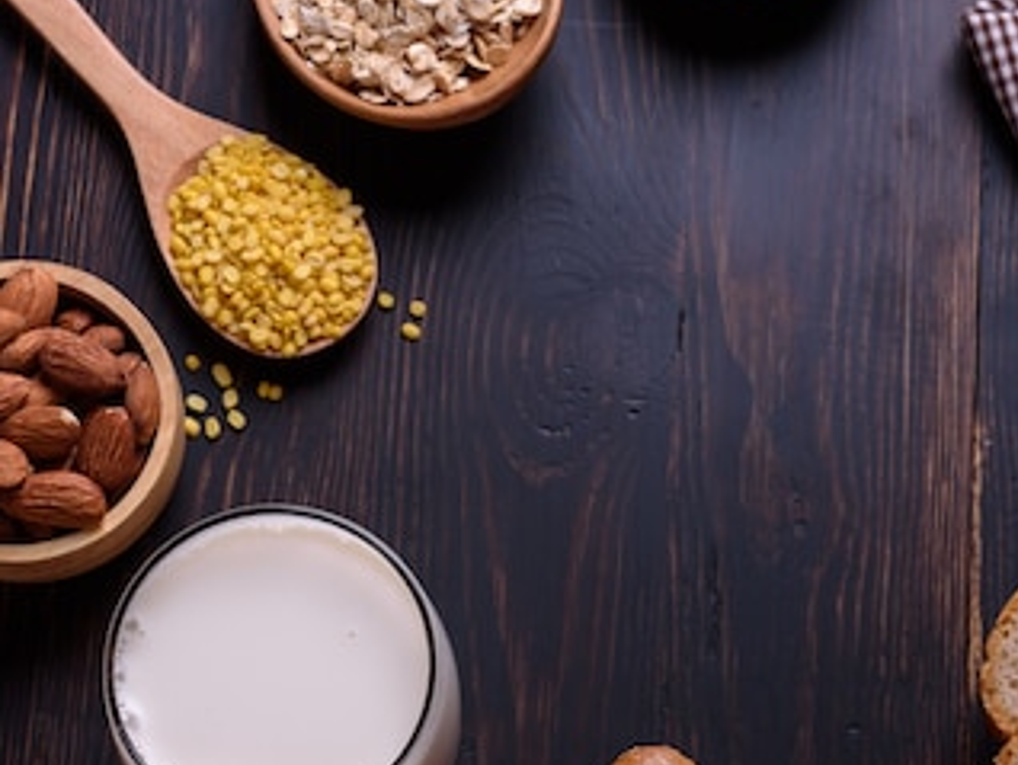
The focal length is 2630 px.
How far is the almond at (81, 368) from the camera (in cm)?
65.8
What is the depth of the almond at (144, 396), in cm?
66.6
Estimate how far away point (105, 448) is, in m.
0.66
